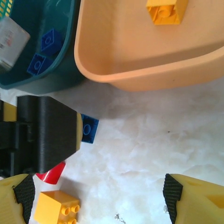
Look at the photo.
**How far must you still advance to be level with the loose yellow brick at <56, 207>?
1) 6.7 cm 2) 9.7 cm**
1

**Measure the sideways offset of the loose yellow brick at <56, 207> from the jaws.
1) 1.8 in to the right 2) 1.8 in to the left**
2

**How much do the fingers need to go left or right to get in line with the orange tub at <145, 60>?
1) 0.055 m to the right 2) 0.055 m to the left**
1

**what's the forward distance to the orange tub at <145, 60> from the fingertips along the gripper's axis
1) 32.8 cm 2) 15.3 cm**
2

